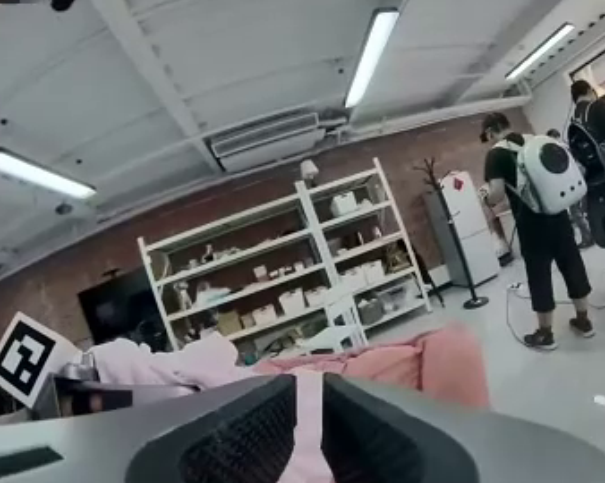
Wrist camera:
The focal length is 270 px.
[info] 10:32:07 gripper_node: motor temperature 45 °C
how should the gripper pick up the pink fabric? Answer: pinch a fold gently and lift slowly
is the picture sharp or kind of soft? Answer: kind of soft and a bit blurry
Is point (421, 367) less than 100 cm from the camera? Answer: Yes
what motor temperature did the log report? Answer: 45 °c
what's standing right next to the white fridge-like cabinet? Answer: a black coat stand is next to the white cabinet.
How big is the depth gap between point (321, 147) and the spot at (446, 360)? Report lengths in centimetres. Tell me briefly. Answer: 384 cm farther.
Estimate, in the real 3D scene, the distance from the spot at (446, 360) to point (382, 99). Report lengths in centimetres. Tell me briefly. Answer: Somewhere around 447 cm.
